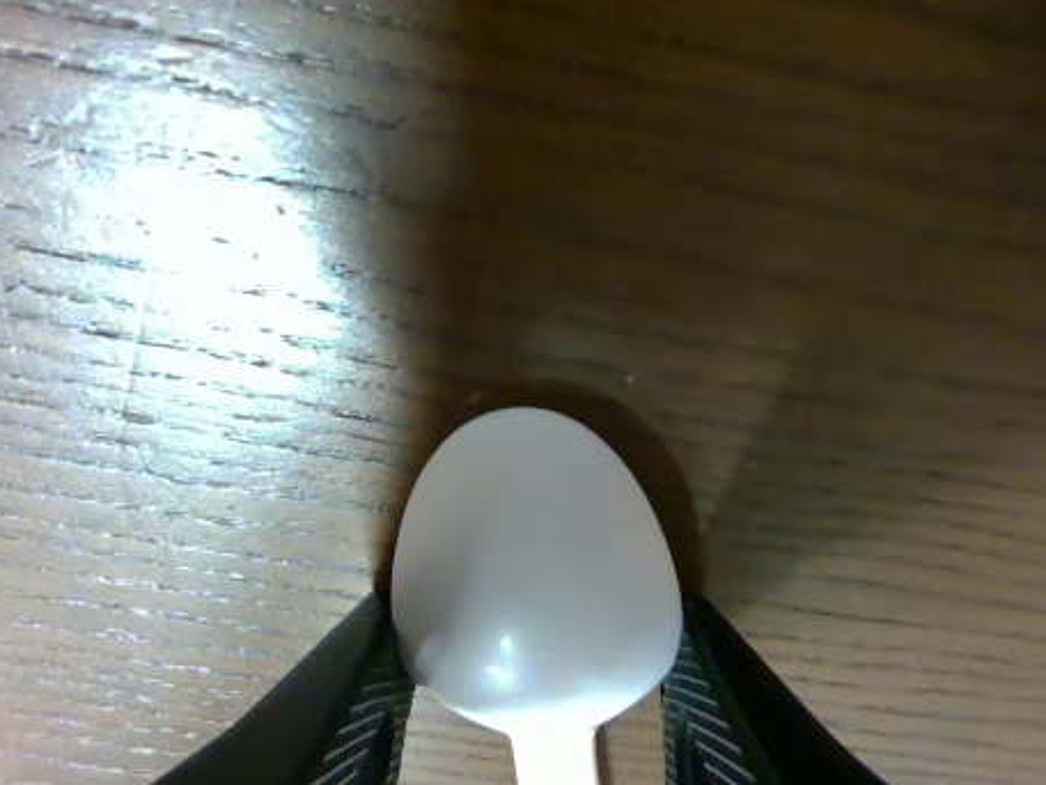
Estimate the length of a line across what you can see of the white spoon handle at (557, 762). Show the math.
Actual size ≈ 1.3 cm
Opposite edges: (514, 762), (595, 762)
Size in pixels = 595 − 514 = 81 px
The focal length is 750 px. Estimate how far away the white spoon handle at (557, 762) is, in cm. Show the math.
Depth = focal length × actual size / size in pixels = 750 × 1.3 / 81 = 12.0 cm
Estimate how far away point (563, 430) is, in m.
0.076
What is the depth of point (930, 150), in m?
0.062
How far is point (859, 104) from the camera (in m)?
0.059
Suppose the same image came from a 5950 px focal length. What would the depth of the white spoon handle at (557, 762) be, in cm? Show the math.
Depth = focal length × actual size / size in pixels = 5950 × 1.3 / 81 = 95.5 cm
